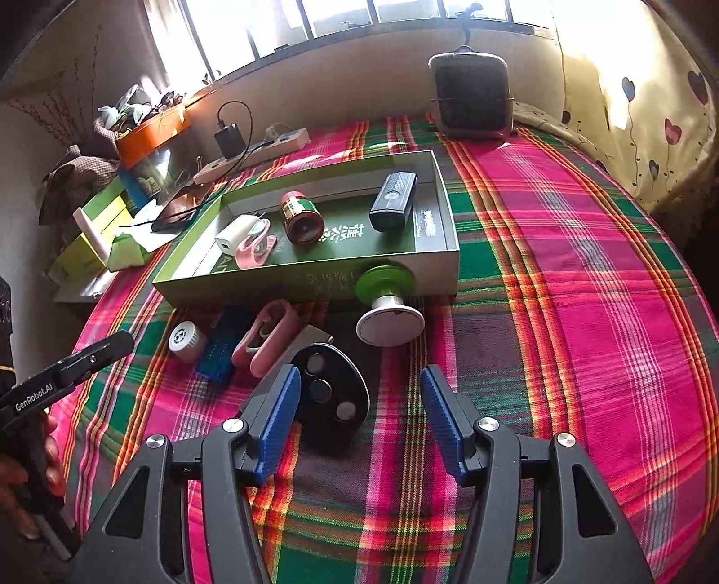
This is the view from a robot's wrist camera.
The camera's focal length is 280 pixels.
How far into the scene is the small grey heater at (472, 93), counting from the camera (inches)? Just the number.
10.6
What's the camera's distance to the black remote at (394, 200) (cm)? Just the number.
19.9
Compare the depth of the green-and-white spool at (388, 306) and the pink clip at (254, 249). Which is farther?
pink clip
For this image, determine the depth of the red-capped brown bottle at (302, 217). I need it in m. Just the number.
0.203
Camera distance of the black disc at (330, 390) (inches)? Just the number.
4.6
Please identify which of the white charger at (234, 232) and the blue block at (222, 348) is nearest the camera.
blue block
